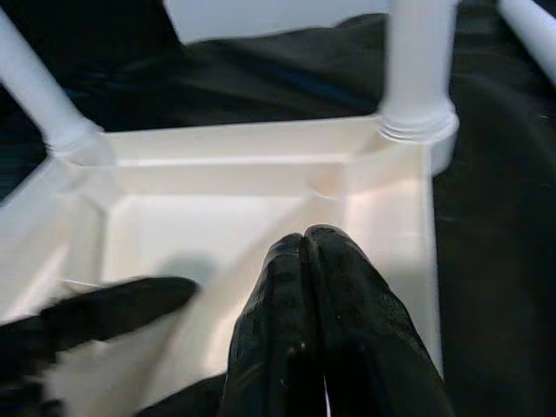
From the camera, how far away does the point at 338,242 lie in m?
0.080

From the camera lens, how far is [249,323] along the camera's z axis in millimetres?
64

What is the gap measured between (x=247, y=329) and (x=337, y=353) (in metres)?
0.016

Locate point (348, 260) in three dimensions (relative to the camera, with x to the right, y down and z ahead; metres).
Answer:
(0.014, 0.011, 0.073)

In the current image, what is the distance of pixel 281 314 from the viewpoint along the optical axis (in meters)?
0.063

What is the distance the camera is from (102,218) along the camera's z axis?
0.267m

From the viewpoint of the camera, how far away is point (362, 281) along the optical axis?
0.220 feet

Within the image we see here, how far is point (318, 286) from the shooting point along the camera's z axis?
7.0 cm

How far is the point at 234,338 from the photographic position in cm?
6.6

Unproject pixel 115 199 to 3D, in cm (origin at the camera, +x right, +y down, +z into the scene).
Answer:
(-13.2, -0.5, 28.4)

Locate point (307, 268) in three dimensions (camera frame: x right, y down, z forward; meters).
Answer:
(0.006, 0.014, 0.076)

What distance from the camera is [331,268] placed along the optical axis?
0.071 meters

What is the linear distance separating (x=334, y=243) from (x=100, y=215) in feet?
0.793

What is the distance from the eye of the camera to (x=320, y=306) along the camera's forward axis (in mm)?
66
